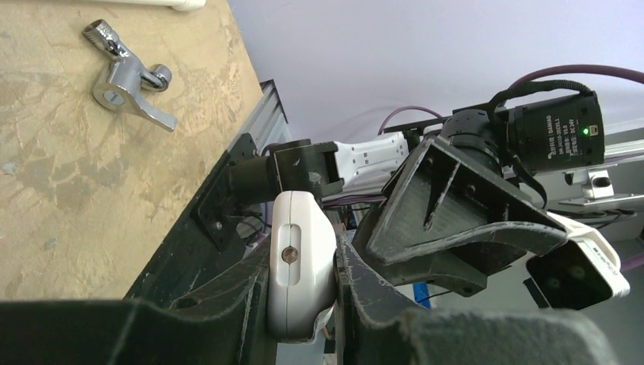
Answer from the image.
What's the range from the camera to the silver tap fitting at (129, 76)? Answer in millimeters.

Approximately 272 mm

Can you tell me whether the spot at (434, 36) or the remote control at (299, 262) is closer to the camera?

The remote control at (299, 262)

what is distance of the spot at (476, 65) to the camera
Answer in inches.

Approximately 24.8 in

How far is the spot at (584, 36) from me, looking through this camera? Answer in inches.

Approximately 23.2 in

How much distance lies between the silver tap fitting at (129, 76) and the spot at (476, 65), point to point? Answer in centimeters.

Approximately 59.6 cm

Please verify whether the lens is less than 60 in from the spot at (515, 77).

Yes

